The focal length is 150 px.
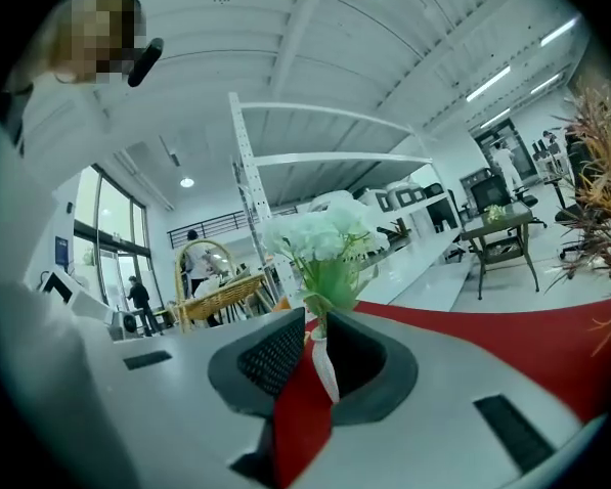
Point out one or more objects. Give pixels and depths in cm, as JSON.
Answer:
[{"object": "flowers", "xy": [330, 237], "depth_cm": 13.4}]

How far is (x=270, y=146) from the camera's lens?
107.5cm

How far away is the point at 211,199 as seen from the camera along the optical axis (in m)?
5.46

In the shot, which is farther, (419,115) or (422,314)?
(419,115)

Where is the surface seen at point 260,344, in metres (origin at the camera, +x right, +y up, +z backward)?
(-0.022, -0.047, -0.066)

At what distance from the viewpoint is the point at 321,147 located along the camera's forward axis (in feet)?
4.23

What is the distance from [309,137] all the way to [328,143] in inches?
9.29

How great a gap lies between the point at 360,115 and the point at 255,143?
87.4cm

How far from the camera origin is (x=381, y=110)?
2.00m

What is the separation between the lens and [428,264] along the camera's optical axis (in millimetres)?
874

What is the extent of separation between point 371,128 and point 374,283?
4.451 feet

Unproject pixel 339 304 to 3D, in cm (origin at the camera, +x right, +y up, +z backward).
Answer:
(3.1, -5.7, -14.0)

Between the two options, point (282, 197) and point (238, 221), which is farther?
point (238, 221)

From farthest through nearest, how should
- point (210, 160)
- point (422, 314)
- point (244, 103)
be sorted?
point (210, 160), point (244, 103), point (422, 314)

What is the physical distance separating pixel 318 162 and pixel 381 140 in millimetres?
1238

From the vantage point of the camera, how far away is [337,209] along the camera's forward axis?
0.462 feet

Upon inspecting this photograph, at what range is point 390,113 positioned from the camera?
2.06 metres

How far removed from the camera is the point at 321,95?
1557 mm
